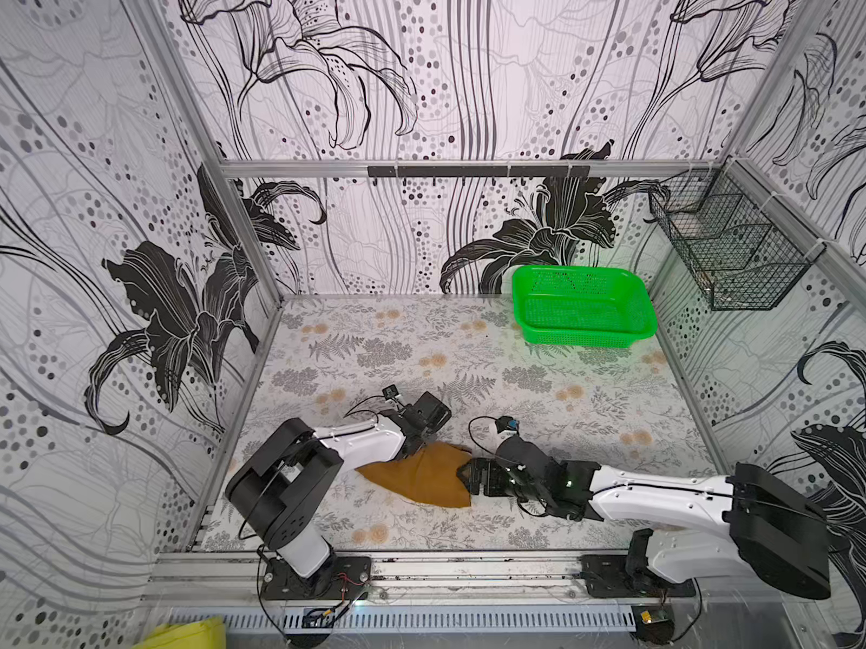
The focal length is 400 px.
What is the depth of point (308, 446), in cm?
50.8
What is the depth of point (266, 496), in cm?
46.0
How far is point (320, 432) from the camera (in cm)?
52.1
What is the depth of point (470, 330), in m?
1.158
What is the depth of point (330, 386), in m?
1.036
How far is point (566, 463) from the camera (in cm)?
65.7
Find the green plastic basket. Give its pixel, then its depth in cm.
(573, 305), 121.4 cm
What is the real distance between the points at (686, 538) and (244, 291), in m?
1.132
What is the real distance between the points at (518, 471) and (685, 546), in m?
0.258
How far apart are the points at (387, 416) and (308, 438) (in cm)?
17.7
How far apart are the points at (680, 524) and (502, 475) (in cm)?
29.6
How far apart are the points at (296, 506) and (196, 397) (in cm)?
58.3
